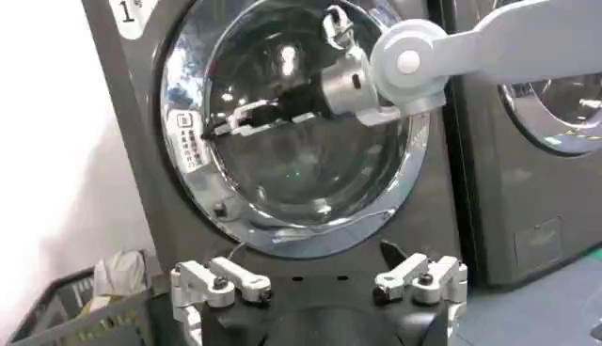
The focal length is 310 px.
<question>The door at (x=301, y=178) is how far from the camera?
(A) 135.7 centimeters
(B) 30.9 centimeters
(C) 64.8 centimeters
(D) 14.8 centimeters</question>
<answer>(C)</answer>
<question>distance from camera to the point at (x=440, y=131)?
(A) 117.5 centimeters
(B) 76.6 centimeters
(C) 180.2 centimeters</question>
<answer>(B)</answer>
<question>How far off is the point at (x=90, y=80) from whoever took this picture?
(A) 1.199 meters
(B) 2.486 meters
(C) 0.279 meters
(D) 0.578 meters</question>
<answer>(A)</answer>
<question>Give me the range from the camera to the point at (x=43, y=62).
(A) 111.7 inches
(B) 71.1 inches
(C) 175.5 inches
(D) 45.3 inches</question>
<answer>(D)</answer>
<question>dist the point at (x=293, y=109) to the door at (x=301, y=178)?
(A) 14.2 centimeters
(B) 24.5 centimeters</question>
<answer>(B)</answer>
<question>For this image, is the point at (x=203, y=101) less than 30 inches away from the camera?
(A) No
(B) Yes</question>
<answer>(B)</answer>
